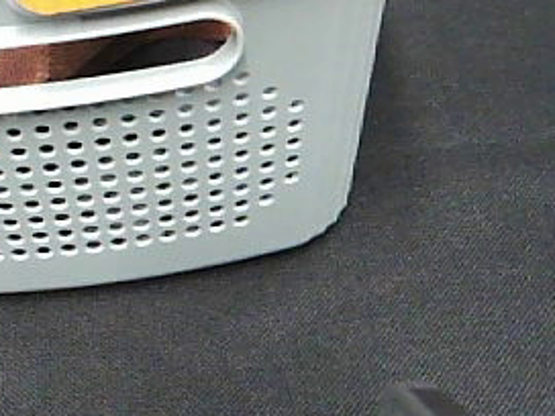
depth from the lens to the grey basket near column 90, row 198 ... 0.381 m
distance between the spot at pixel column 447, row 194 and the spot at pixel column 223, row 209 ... 0.119 m
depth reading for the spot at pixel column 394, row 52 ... 0.534 m
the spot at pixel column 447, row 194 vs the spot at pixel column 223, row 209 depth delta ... 0.068 m
